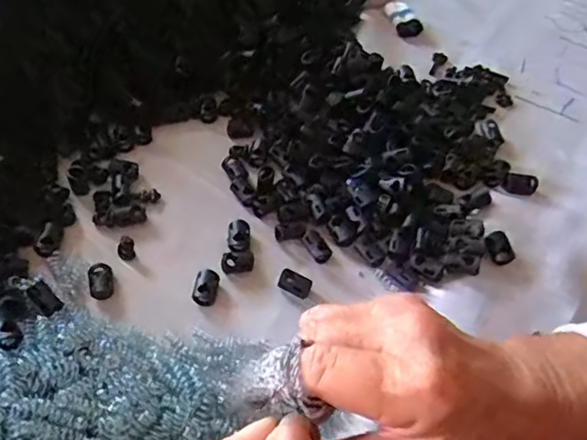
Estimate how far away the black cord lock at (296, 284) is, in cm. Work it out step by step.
Edges: (279, 275), (310, 291)
Real size ≈ 2.1 cm
Size in pixels = sqrt((310 - 279)^2 + (291 - 275)^2) = 35 px
Focal length ≈ 550 px
Depth = focal length * real size / size in pixels = 550 * 2.1 / 35 = 33.0 cm
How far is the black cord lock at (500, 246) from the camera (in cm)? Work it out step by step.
Edges: (492, 232), (506, 264)
Real size ≈ 2.2 cm
Size in pixels = sqrt((506 - 492)^2 + (264 - 232)^2) = 35 px
Depth = focal length * real size / size in pixels = 550 * 2.2 / 35 = 34.6 cm
